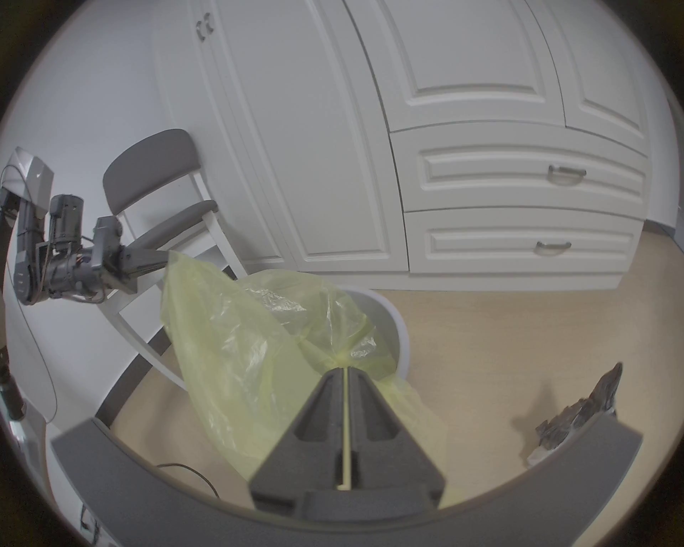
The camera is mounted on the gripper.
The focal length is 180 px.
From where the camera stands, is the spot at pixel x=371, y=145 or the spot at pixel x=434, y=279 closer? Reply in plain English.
Depth-wise, of the spot at pixel x=371, y=145 and the spot at pixel x=434, y=279, the nearer is the spot at pixel x=371, y=145.
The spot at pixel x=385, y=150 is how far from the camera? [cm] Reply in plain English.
Measured from the camera, the spot at pixel x=385, y=150 is 34.8 centimetres away.
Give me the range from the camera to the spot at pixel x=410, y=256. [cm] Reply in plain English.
In this image, the depth of the spot at pixel x=410, y=256 is roughly 48.7 centimetres.
